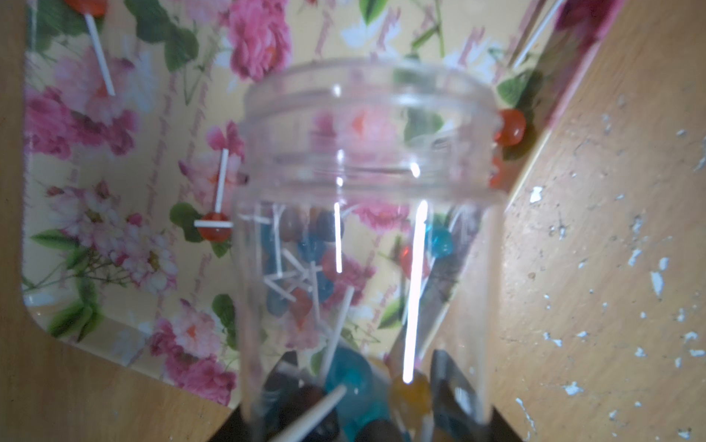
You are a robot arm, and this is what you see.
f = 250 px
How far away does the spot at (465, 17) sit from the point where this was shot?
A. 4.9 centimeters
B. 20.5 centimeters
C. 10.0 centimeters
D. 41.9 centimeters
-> C. 10.0 centimeters
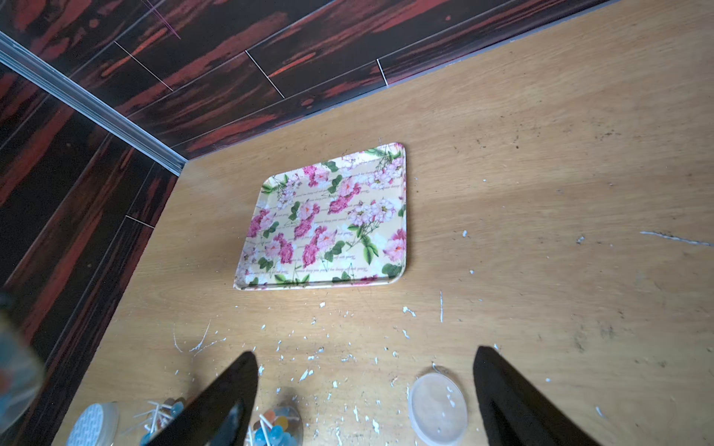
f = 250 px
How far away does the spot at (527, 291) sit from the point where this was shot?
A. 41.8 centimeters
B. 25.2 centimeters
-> B. 25.2 centimeters
